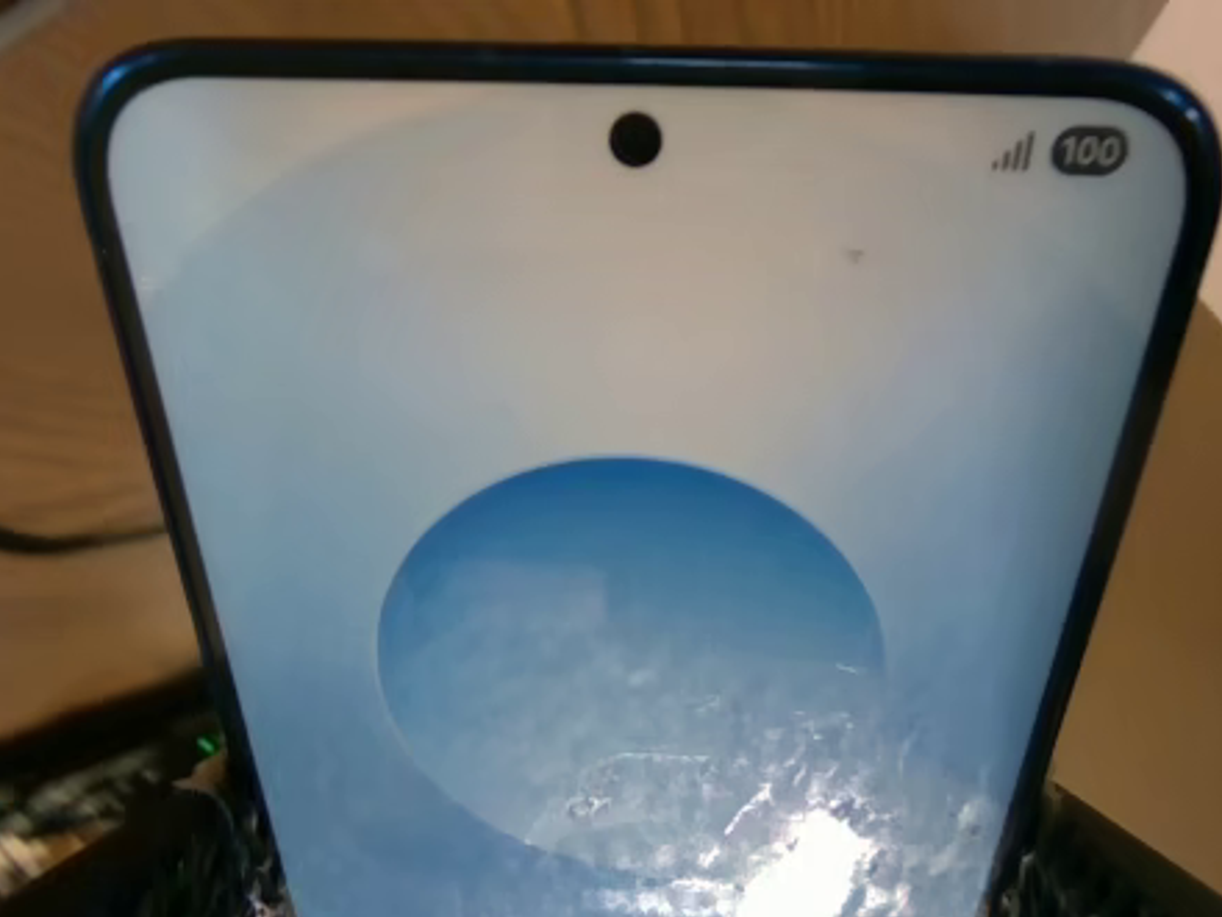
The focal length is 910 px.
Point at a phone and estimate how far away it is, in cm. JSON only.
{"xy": [651, 348], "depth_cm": 7.0}
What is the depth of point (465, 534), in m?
0.076
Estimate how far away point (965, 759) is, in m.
0.085
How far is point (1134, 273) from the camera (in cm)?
6.6
